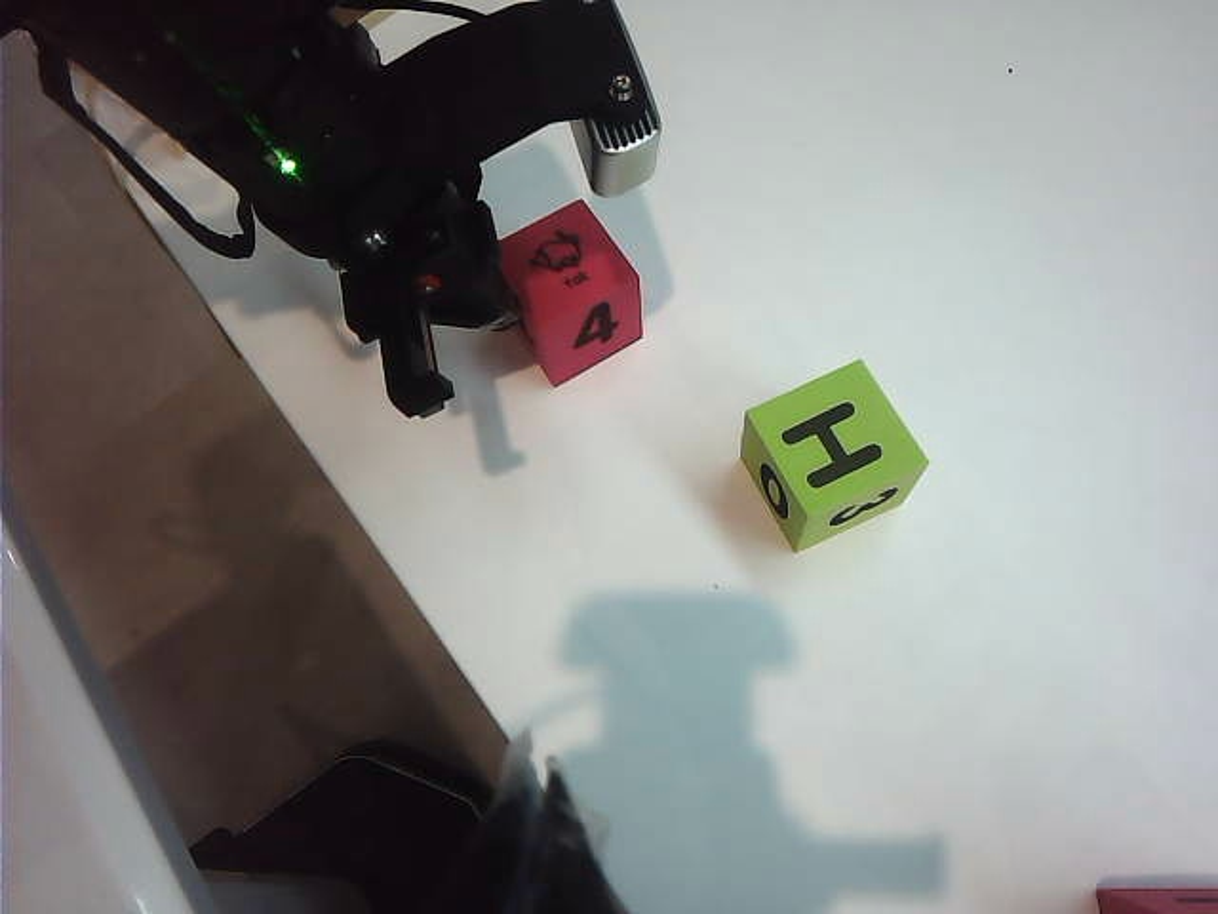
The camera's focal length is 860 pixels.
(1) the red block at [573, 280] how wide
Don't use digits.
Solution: five centimetres
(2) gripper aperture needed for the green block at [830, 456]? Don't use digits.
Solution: six centimetres
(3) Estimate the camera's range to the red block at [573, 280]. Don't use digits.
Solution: thirty-seven centimetres
